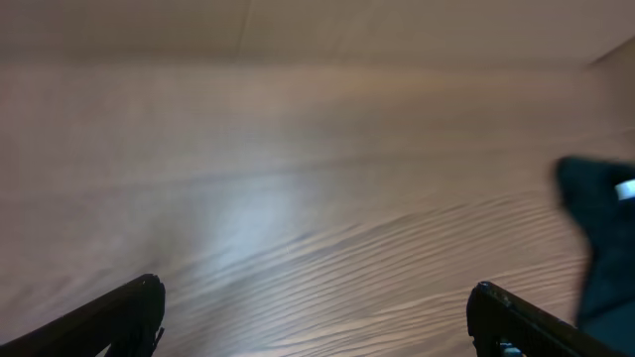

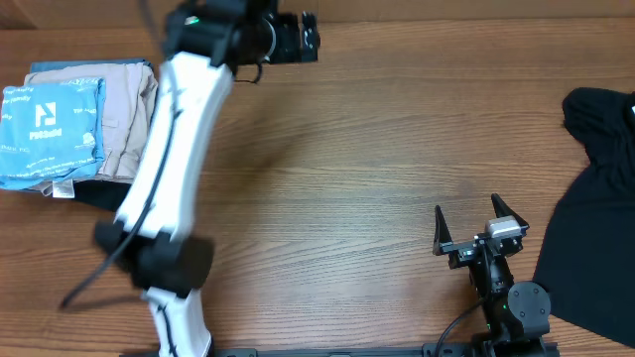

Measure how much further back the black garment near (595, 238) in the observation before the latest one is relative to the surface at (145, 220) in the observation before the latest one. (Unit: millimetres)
240
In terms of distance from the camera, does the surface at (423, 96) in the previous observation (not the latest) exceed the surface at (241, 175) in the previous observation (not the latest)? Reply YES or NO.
YES
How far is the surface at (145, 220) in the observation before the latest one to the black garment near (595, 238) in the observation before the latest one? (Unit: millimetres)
764
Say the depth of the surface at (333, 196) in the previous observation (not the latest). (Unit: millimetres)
449
